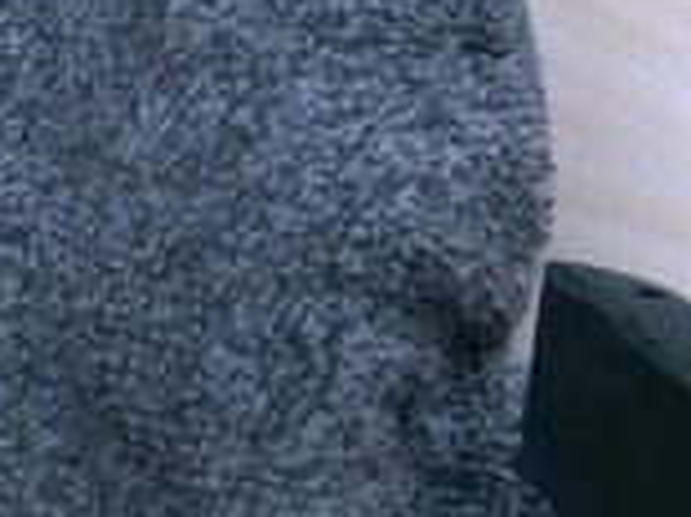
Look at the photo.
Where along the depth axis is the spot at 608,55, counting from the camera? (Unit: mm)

about 204 millimeters

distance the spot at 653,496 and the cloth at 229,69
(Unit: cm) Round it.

about 7 centimeters

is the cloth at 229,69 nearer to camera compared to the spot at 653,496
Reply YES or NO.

NO

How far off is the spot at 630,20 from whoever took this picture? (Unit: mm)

about 209 millimeters

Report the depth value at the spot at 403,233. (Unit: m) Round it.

about 0.12 meters

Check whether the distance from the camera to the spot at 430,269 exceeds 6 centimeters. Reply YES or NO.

YES

